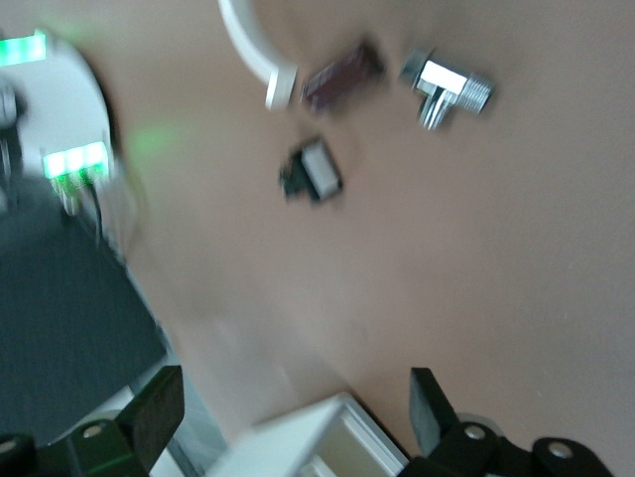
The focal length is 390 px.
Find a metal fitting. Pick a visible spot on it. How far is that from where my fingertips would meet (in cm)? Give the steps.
Where the fingertips would meet: pixel (296, 388), depth ≈ 16.4 cm
Metal fitting: pixel (446, 84), depth ≈ 23.8 cm
Forward = object depth - fingertip depth = 23.8 - 16.4 = 7.4 cm
Right of the fingertips ≈ 8.9 cm
Down from the fingertips ≈ -16.0 cm
Distance = √(forward² + right² + down²) = √(7.4² + 8.9² + (-16.0)²) = 19.7 cm
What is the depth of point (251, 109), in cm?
36.8
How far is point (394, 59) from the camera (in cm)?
26.9
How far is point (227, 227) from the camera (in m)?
0.476
